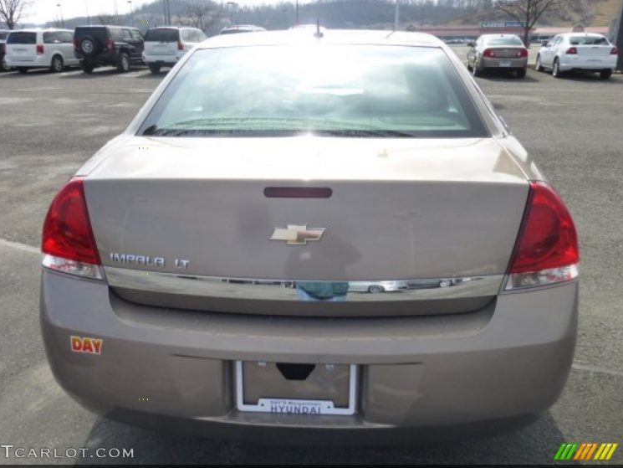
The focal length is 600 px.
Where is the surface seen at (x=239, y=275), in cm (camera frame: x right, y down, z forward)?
(-22, 13, 179)

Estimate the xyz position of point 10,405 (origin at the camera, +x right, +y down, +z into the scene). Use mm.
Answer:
(-1367, 778, 2698)

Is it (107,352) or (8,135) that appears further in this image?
(8,135)

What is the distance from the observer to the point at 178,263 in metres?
1.82

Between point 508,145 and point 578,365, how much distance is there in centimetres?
137

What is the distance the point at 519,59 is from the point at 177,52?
12.6 meters

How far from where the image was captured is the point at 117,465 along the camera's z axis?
7.61ft

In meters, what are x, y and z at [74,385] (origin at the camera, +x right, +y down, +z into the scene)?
(-0.79, 0.51, 1.99)

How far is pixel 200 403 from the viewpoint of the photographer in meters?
1.84

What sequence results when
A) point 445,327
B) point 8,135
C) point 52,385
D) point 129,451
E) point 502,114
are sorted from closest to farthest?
point 445,327 → point 129,451 → point 52,385 → point 8,135 → point 502,114

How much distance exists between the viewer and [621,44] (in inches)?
916

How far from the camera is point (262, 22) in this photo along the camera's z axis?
131 feet

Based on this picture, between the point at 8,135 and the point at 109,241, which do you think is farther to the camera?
the point at 8,135

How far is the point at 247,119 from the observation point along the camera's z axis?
2431mm

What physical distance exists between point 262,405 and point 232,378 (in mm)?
127

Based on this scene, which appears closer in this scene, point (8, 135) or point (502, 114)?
point (8, 135)

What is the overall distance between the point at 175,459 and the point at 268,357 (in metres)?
0.87

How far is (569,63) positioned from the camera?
67.3 ft

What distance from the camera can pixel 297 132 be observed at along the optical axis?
2.26 meters

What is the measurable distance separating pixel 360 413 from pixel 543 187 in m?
0.91

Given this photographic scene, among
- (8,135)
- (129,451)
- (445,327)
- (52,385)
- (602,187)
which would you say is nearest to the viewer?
(445,327)

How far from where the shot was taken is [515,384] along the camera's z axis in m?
1.84

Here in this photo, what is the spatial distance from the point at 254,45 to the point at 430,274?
175cm
